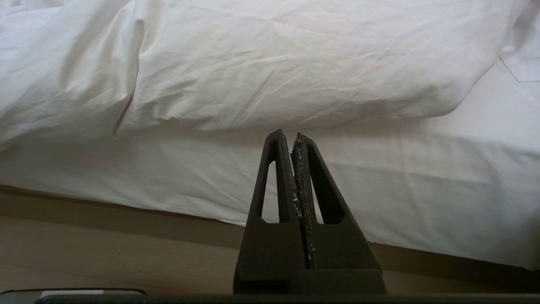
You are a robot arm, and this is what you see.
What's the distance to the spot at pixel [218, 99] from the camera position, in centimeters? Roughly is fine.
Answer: about 25 centimeters
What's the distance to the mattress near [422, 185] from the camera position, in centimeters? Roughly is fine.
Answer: about 33 centimeters
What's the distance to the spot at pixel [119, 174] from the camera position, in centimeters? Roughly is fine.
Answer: about 43 centimeters
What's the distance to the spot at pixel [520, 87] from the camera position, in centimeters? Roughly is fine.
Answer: about 31 centimeters
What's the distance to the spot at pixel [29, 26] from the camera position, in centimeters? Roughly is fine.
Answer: about 30 centimeters
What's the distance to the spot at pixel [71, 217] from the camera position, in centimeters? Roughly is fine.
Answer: about 80 centimeters
